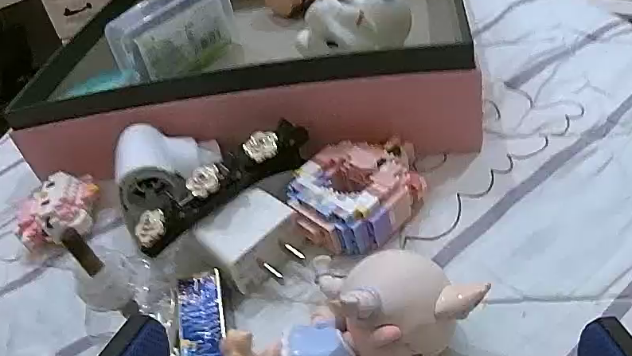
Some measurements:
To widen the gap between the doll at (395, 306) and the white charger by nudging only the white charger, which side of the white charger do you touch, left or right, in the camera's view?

right

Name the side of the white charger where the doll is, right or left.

right

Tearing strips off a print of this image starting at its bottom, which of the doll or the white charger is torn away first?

the doll

